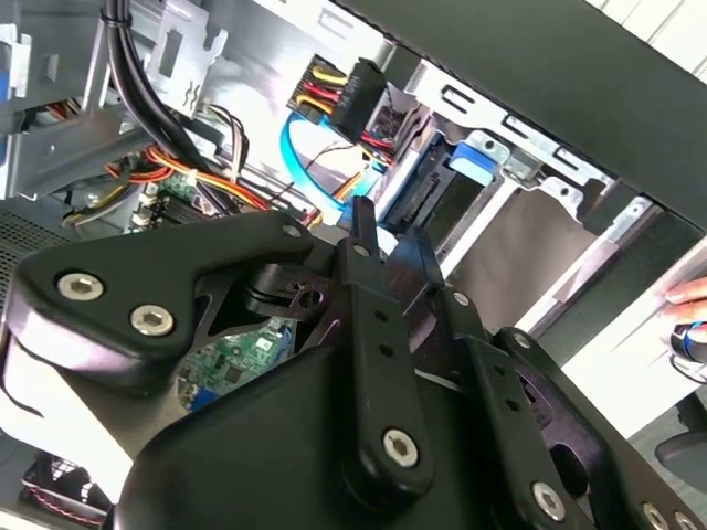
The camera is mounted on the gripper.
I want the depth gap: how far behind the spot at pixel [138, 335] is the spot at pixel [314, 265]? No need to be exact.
0.05 meters
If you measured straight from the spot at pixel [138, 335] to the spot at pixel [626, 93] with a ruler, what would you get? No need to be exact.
0.15 meters
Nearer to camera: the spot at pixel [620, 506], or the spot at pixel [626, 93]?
the spot at pixel [620, 506]
